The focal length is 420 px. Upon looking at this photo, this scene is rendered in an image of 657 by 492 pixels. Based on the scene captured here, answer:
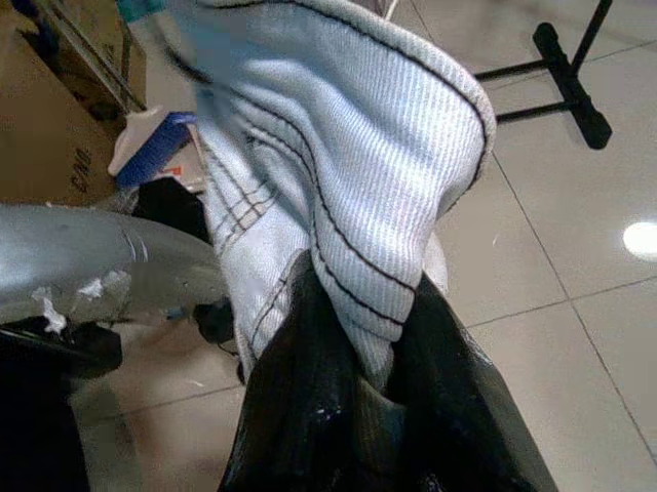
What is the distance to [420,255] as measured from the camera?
2.46 inches

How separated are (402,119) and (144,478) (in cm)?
96.8

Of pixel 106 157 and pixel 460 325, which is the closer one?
pixel 460 325

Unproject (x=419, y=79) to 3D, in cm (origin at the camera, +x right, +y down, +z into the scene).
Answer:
(1.3, -2.3, 5.9)

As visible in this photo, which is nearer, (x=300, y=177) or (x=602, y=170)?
(x=300, y=177)

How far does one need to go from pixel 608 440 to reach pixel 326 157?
2.817 ft

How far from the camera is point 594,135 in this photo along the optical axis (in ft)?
2.938

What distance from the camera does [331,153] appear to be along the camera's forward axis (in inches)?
2.70

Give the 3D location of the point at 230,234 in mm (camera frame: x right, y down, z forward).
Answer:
(-29, -2, 122)

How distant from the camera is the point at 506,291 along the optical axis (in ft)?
2.722

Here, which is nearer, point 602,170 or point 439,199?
point 439,199

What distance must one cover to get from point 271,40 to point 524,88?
1.113m

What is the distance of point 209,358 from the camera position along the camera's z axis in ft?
2.856

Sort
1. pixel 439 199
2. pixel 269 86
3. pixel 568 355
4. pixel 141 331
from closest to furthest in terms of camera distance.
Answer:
pixel 439 199 < pixel 269 86 < pixel 568 355 < pixel 141 331

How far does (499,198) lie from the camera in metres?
0.914

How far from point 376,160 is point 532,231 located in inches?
35.81

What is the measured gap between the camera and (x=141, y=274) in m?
0.388

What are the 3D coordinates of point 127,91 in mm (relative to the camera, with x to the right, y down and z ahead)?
(-536, -400, 1093)

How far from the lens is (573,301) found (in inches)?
31.35

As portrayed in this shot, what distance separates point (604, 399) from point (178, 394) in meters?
0.809

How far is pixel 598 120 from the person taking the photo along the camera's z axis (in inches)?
35.35

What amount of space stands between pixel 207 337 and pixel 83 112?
760mm

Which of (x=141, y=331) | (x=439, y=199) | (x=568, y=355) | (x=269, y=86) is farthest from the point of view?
(x=141, y=331)
